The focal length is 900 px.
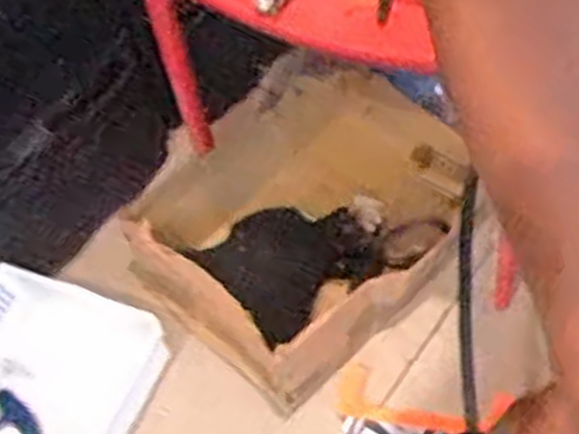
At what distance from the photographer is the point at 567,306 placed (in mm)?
409

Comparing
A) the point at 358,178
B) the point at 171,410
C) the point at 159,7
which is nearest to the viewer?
the point at 159,7

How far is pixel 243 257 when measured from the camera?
122.8 cm

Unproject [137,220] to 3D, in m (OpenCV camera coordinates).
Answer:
(-0.184, 0.006, 1.167)

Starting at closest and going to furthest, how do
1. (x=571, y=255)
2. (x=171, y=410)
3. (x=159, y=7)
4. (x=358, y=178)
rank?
1. (x=571, y=255)
2. (x=159, y=7)
3. (x=171, y=410)
4. (x=358, y=178)

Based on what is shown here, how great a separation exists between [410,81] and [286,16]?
1.351 feet

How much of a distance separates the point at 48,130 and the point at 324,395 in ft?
1.51

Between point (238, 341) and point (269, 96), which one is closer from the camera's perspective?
point (238, 341)

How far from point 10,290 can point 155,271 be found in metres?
0.19

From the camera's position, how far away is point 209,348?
1.15m

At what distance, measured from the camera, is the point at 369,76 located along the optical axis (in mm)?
1258

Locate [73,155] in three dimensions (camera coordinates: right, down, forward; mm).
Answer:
(-268, -76, 1216)

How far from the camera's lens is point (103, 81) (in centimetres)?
119.7

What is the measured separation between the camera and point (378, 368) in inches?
44.78

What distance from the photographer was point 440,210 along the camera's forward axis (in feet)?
3.96

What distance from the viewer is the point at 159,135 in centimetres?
134.9

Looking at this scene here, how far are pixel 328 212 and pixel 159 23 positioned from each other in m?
0.36

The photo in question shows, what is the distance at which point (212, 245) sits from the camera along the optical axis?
122.2 centimetres

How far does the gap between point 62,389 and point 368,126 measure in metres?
0.52

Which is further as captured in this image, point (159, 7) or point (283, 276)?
point (283, 276)

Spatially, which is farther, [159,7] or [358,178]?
[358,178]

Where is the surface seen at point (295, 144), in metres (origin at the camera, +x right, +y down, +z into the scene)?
(0.010, -0.099, 1.263)

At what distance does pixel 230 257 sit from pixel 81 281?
203mm
